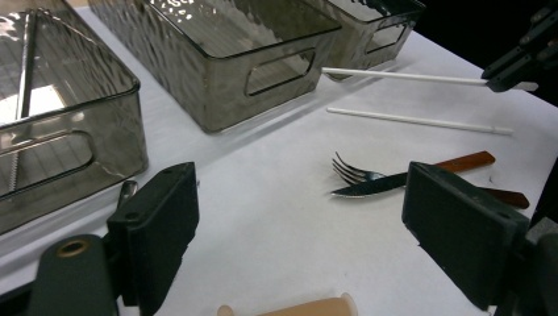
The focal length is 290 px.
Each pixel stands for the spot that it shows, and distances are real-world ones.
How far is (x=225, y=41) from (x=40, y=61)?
189 millimetres

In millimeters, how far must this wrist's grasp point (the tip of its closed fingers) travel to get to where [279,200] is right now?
114

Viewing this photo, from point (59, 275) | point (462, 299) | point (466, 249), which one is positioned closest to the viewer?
point (59, 275)

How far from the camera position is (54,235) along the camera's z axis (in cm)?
17.2

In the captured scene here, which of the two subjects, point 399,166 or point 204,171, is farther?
point 399,166

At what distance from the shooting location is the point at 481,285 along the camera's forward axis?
0.070 m

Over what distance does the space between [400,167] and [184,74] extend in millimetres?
215

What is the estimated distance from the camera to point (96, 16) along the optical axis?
33.3cm

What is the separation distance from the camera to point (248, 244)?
19.6 cm

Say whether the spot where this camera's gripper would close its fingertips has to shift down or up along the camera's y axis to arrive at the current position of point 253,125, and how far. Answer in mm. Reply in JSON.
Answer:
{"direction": "up", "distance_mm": 38}

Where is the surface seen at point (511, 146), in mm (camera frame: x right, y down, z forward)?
(282, -14, 343)

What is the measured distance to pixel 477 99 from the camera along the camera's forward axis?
0.403m

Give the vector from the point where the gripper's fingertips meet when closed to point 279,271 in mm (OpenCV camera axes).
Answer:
(-9, 67, 75)

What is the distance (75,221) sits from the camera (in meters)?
0.180

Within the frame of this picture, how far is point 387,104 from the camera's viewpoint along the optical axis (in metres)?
0.344

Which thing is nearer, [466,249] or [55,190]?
[466,249]

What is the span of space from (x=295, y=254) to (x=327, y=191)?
0.210ft

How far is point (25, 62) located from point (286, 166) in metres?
0.253

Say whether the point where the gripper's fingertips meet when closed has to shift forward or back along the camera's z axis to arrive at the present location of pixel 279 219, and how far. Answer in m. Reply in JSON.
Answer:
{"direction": "forward", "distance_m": 0.100}

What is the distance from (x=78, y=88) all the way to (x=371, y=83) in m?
0.322

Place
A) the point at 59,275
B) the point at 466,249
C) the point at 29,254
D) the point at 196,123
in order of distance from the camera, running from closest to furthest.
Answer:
the point at 59,275 < the point at 466,249 < the point at 29,254 < the point at 196,123

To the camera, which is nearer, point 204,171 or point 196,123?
point 204,171

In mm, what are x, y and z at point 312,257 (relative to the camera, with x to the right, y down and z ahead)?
(24, 69, 200)

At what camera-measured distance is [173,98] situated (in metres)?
0.273

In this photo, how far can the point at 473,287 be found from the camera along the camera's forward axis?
72mm

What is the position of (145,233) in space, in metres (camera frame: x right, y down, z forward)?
(-0.030, 0.017, 0.063)

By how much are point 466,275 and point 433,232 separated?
0.014 metres
